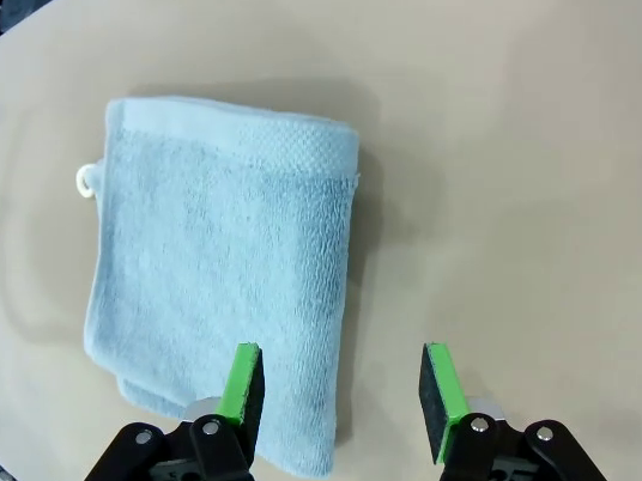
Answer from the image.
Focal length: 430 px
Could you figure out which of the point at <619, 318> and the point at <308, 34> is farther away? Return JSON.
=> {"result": "point at <308, 34>"}
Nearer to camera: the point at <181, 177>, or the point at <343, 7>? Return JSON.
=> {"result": "point at <343, 7>"}
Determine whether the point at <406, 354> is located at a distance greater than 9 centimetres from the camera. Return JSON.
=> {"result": true}
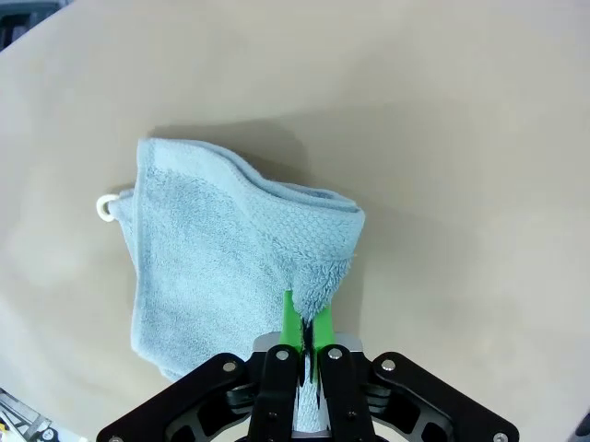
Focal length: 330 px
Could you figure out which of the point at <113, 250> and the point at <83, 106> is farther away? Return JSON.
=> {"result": "point at <113, 250>"}
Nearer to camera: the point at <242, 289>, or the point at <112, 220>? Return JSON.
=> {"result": "point at <242, 289>"}
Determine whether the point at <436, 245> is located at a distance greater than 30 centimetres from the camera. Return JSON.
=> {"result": false}
